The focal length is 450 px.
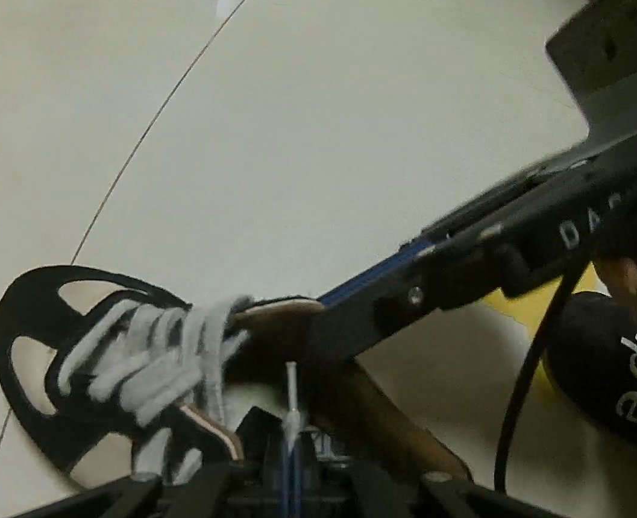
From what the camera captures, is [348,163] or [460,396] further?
[348,163]

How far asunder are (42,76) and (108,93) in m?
0.089

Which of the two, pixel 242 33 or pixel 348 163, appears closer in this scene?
pixel 348 163

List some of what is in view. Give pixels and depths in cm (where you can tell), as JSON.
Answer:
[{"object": "black cable", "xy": [532, 360]}, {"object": "pale tiled floor", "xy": [292, 122], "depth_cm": 36.6}]

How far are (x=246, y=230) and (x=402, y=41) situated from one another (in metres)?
0.356

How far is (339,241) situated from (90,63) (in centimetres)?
30.8

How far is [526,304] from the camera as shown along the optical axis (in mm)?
310

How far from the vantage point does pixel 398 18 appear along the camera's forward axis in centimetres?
54.4

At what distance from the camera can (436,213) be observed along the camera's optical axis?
34.2 cm

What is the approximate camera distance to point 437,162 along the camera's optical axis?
377 millimetres

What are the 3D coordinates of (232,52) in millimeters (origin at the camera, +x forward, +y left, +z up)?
(416, 81, 210)

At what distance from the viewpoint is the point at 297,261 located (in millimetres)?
289

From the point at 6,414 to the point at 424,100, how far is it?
440 mm

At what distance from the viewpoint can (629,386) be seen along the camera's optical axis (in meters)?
0.241

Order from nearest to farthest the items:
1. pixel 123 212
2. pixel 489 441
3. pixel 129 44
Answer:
pixel 489 441 < pixel 123 212 < pixel 129 44

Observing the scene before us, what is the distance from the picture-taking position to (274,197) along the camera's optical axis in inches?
12.42

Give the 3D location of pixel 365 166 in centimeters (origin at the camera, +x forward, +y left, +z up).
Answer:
(35.4, -3.7, 7.4)

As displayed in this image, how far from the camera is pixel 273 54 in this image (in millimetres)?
426
